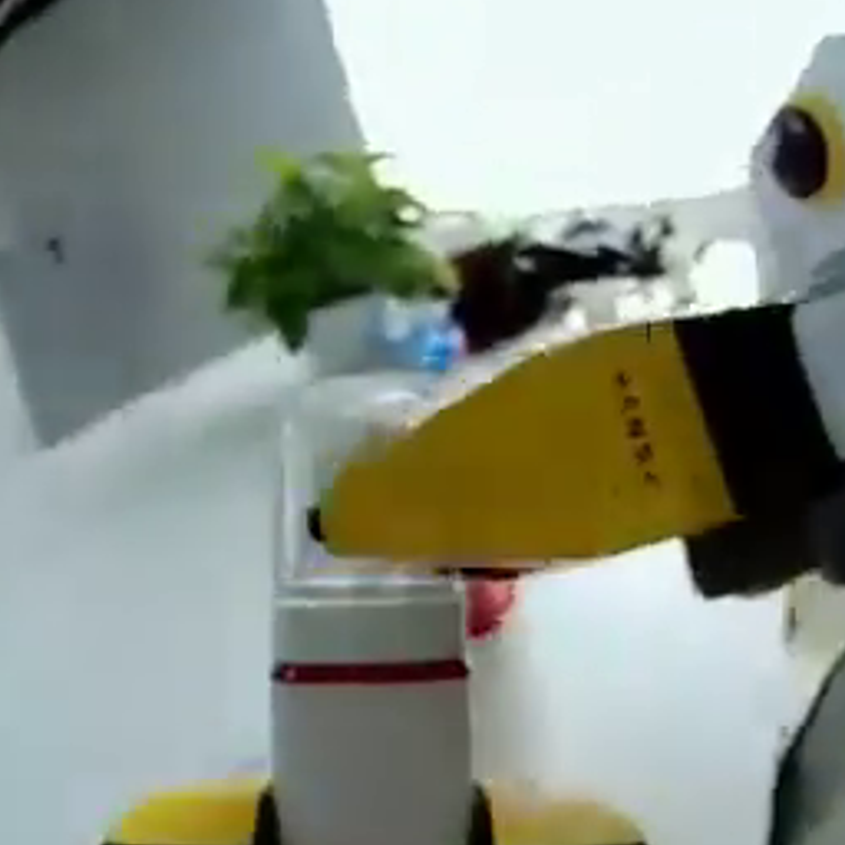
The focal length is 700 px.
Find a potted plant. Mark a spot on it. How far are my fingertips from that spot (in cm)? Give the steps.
Where the fingertips would meet: at (337, 751), depth ≈ 12.4 cm
Potted plant: at (328, 245), depth ≈ 93.9 cm
Ahead = object depth - fingertip depth = 93.9 - 12.4 = 81.5 cm
Right of the fingertips ≈ -3.0 cm
Down from the fingertips ≈ -37.9 cm
Straight-line distance = sqrt(ahead^2 + right^2 + down^2) = sqrt(81.5^2 + (-3.0)^2 + (-37.9)^2) = 89.9 cm
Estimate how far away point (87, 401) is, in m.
3.22
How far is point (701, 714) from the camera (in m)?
0.31
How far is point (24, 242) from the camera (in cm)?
296.7
